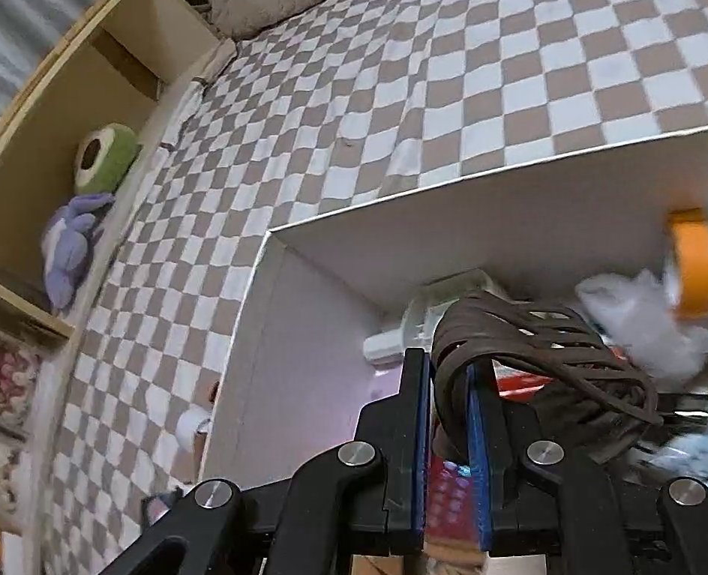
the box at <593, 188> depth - 16.0cm
